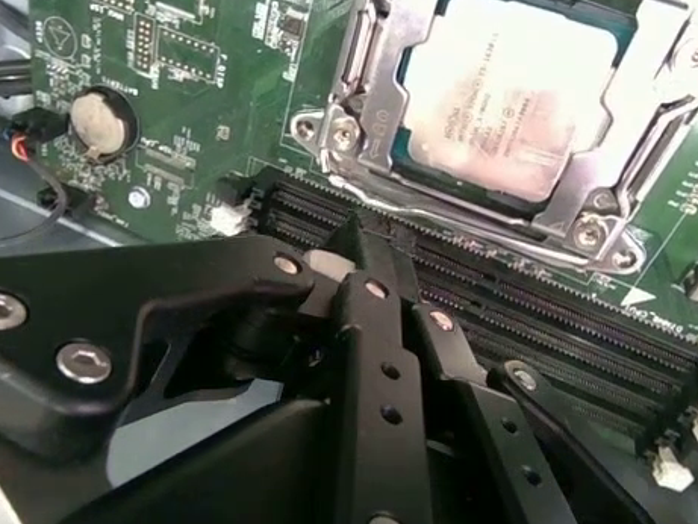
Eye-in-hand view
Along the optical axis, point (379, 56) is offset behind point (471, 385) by 4.9cm.
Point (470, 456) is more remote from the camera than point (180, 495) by 2.6cm.
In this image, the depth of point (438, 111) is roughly 15.1cm.
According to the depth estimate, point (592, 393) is 18.4cm from the camera.
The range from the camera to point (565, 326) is 17.5cm.
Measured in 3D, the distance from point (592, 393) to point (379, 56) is 11.7cm.
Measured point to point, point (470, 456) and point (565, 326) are 9.7cm apart.
